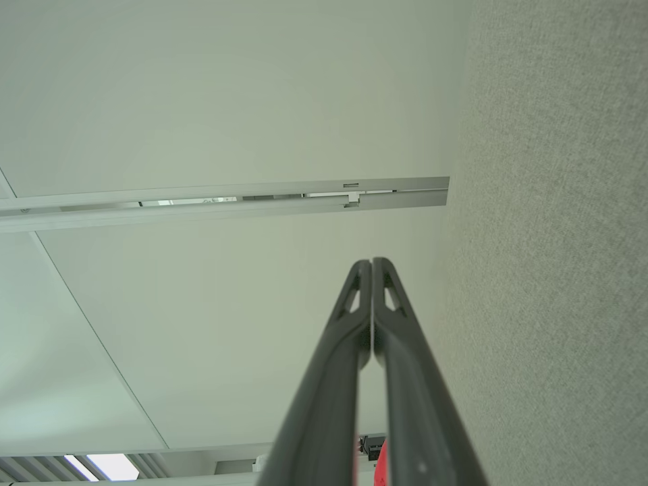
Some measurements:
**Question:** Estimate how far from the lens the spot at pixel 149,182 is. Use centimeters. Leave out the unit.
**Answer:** 78.0

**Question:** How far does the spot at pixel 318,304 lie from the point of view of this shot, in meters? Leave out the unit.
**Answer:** 0.955

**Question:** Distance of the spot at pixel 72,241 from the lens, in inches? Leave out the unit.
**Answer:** 34.2

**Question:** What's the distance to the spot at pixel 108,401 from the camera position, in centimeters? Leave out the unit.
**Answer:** 119.4

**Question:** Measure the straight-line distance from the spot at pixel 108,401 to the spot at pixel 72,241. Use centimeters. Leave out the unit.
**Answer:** 64.3

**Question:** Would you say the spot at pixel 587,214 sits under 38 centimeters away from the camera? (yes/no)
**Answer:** yes

